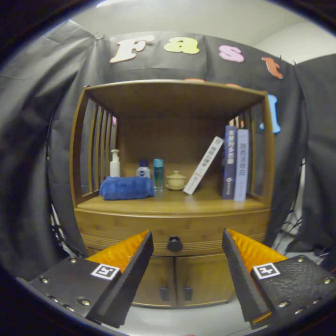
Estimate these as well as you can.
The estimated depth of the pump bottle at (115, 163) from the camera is 0.60 m.
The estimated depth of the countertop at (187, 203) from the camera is 0.42 m.
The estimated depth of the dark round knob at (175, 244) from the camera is 0.30 m.
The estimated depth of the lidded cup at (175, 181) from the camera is 0.59 m.
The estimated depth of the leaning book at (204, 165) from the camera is 0.51 m.
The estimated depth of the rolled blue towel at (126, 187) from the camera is 0.45 m.
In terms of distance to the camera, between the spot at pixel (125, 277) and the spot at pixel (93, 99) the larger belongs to the spot at pixel (93, 99).
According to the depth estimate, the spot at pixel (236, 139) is 0.44 m from the camera.
